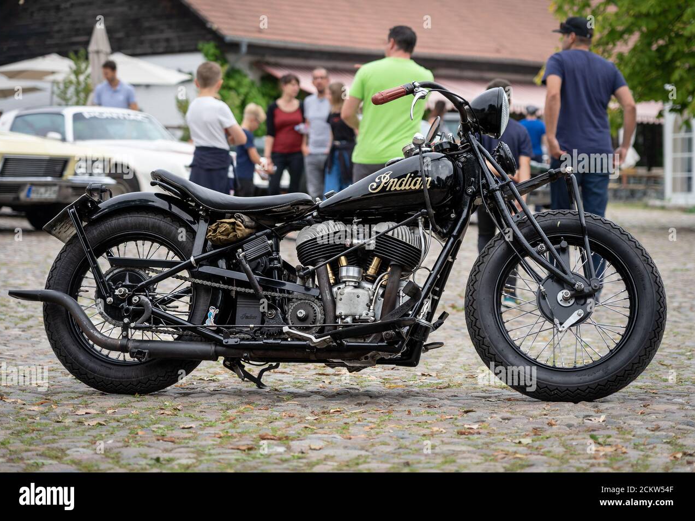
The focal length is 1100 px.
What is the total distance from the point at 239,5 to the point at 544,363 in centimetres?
2342

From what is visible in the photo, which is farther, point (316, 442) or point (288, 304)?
point (288, 304)

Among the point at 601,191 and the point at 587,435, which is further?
the point at 601,191

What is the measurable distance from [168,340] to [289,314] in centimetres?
60

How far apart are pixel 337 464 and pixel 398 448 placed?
0.34 metres

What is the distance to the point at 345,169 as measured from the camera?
13.1 metres

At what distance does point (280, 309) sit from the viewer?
5136mm

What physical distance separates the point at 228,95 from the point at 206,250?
20259mm

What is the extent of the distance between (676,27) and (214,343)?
13505 millimetres

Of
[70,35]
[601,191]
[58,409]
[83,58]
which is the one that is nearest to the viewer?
[58,409]

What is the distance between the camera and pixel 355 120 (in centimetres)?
859

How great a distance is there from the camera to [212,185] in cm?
926

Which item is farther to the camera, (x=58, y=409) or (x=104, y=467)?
(x=58, y=409)

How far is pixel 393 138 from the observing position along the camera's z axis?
27.8ft

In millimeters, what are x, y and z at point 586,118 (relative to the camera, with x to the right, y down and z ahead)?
(1753, -1042, 8057)

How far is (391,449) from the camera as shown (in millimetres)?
4176

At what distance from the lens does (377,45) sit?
2817cm

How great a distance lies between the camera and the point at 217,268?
514 centimetres

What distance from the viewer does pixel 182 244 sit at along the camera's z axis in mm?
5194

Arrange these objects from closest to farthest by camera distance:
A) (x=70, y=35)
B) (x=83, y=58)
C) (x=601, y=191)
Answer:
(x=601, y=191), (x=83, y=58), (x=70, y=35)

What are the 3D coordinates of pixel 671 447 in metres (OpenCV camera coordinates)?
(1.24, 0.71, 4.18)

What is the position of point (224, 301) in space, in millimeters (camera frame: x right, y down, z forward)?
(-583, 195, 5195)

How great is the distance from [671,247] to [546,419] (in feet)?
33.8
